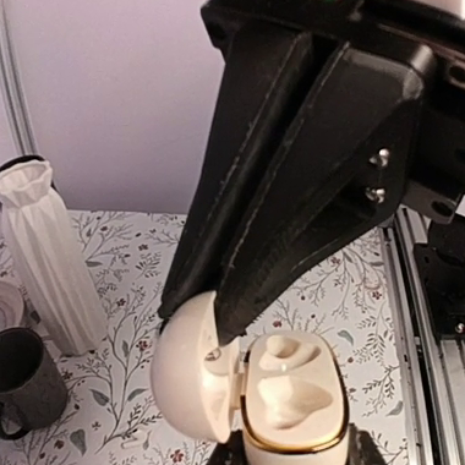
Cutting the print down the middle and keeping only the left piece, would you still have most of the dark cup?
yes
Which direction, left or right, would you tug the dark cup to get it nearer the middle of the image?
right
